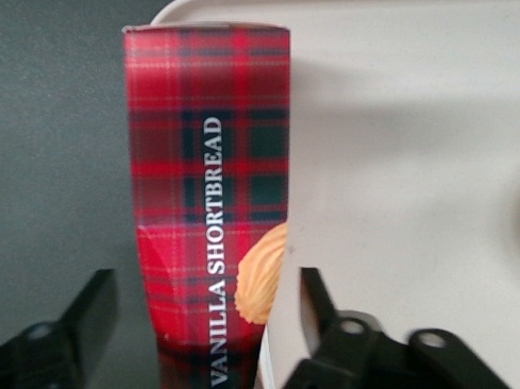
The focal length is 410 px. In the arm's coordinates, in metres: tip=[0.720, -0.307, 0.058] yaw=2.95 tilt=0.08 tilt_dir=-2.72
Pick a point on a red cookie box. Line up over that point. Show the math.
Red cookie box: at (206, 205)
Spot straight below the gripper: (204, 278)
Error right in the picture: about 0.002 m
Error up in the picture: about 0.045 m
Picture right, in the arm's axes = (cos(yaw), sin(yaw)) = (cos(2.95), sin(2.95)) = (-0.982, 0.190)
Picture up, in the arm's axes = (-sin(yaw), cos(yaw)) = (-0.190, -0.982)
Move = error right * picture right + error up * picture up = 0.002 * (-0.982, 0.190) + 0.045 * (-0.190, -0.982) = (-0.011, -0.044) m
Goal = tip + move = (0.720, -0.307) + (-0.011, -0.044) = (0.709, -0.351) m
Length of the move = sqrt((-0.011)^2 + (-0.044)^2) = 0.045 m
Lined up before the move (within 0.02 m)? 0.045 >= 0.02, so no
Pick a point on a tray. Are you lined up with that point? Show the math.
Tray: at (403, 152)
Spot straight below the gripper: (204, 278)
Error right in the picture: about 0.104 m
Error up in the picture: about 0.042 m
Picture right, in the arm's axes = (cos(yaw), sin(yaw)) = (cos(2.95), sin(2.95)) = (-0.982, 0.190)
Picture up, in the arm's axes = (-sin(yaw), cos(yaw)) = (-0.190, -0.982)
Move = error right * picture right + error up * picture up = 0.104 * (-0.982, 0.190) + 0.042 * (-0.190, -0.982) = (-0.110, -0.021) m
Goal = tip + move = (0.720, -0.307) + (-0.110, -0.021) = (0.610, -0.328) m
Length of the move = sqrt((-0.110)^2 + (-0.021)^2) = 0.112 m
Lined up (within 0.02 m)? 0.112 >= 0.02, so no
